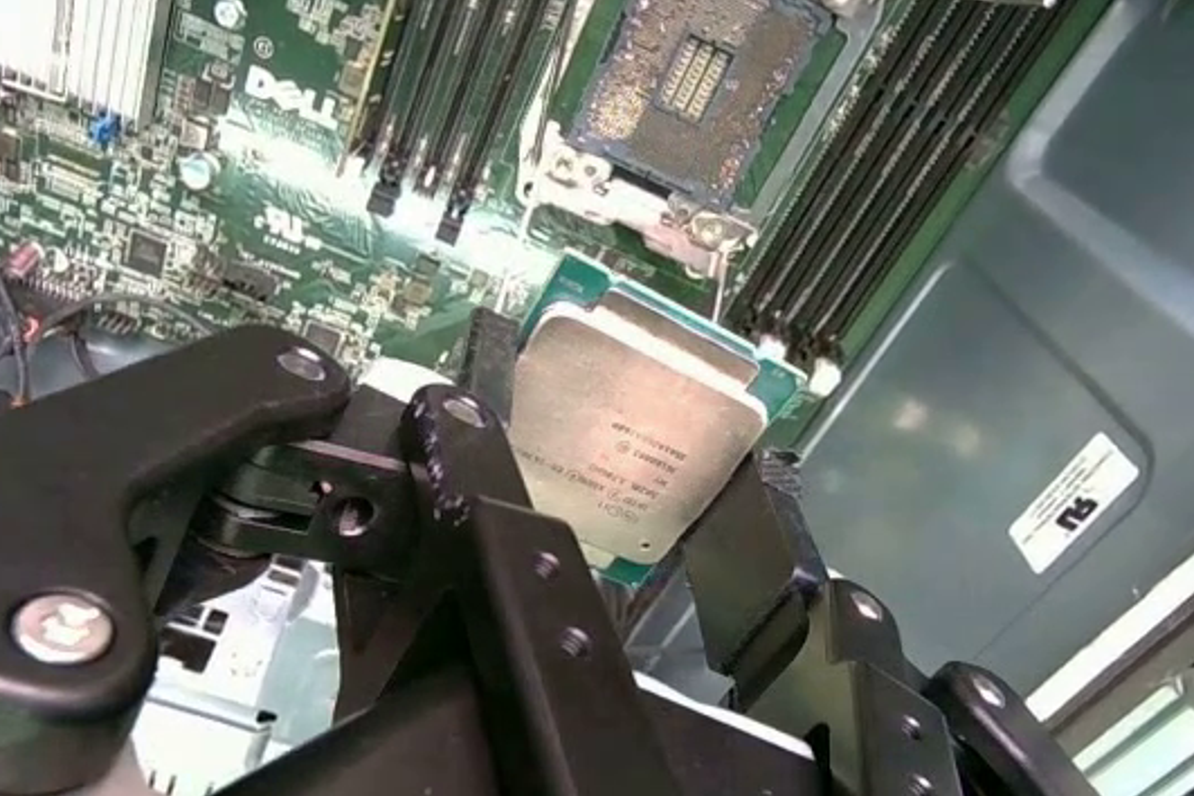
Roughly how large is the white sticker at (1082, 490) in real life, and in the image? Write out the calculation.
Actual size: about 2.9 cm
Edge pixels: (1023, 554), (1120, 451)
Size in the image = sqrt((1120 - 1023)^2 + (554 - 451)^2) = 141 px
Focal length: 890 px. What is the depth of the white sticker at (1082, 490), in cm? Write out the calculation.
Depth = focal length * actual size / size in the image = 890 * 2.9 / 141 = 18.3 cm
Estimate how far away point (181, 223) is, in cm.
26.9
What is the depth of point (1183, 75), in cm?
20.7
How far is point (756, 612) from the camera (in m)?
0.13
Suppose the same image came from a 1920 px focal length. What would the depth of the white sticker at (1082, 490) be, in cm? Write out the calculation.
Depth = focal length * actual size / size in the image = 1920 * 2.9 / 141 = 39.5 cm
